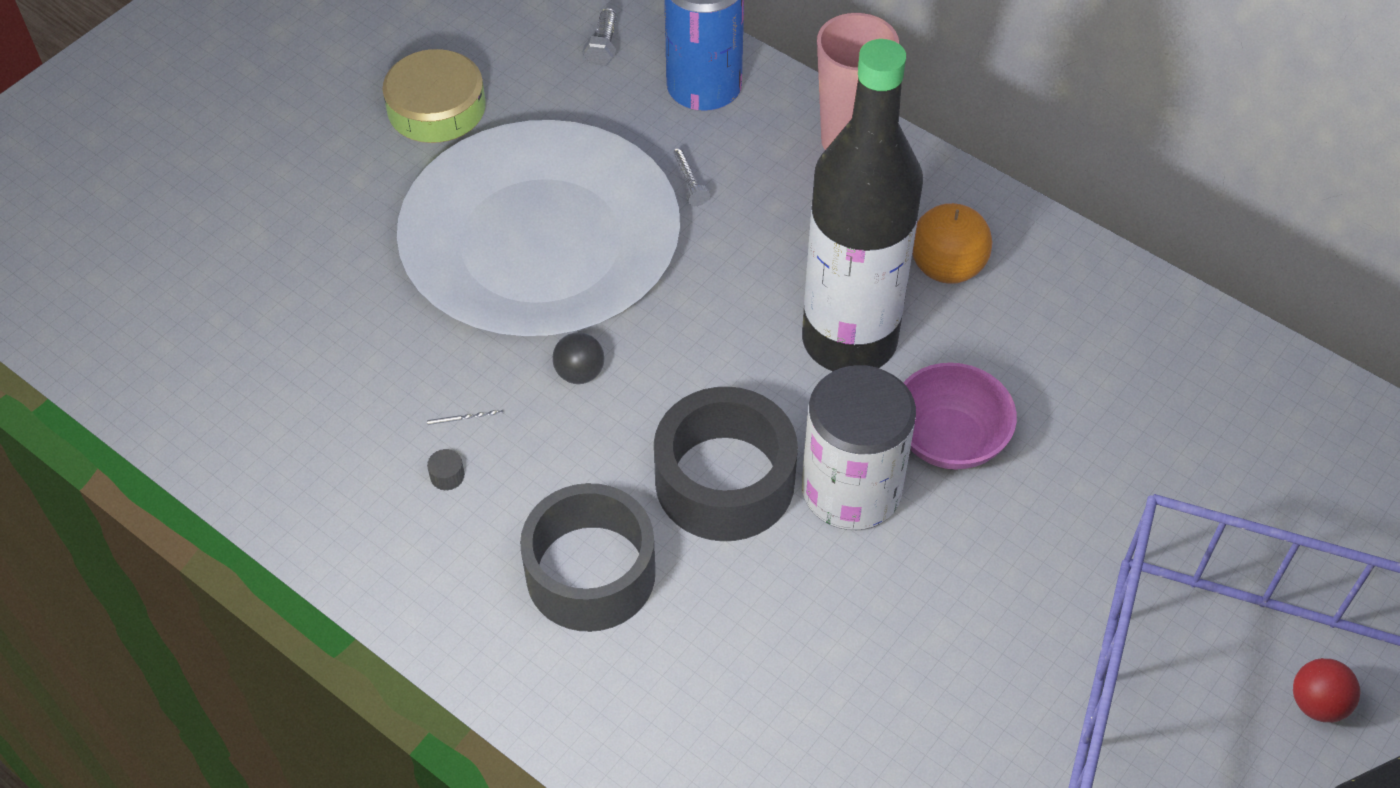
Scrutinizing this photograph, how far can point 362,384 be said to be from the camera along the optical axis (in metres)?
1.326

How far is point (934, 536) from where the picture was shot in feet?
4.094

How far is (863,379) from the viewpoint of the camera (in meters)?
1.193

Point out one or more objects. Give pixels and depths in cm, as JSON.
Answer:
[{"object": "ball", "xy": [1326, 690], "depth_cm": 113.4}]

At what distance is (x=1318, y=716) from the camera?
1.143m

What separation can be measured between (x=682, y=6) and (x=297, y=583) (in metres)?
0.553

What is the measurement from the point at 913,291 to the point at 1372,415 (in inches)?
14.23

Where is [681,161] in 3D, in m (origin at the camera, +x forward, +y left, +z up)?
(1.441, 0.016, 0.195)

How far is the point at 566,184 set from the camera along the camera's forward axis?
4.717 ft

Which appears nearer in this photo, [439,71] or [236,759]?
[236,759]

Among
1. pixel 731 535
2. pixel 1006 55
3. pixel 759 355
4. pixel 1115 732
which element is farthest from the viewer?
pixel 1006 55

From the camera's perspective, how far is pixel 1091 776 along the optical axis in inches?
41.04

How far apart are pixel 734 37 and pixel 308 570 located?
561 mm

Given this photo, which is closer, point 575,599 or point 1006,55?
point 575,599

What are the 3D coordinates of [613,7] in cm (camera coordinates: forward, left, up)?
(156.6, 7.9, 35.2)

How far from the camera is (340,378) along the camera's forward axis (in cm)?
132.9

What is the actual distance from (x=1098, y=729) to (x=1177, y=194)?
0.762 meters

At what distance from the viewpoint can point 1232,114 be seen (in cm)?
155.8
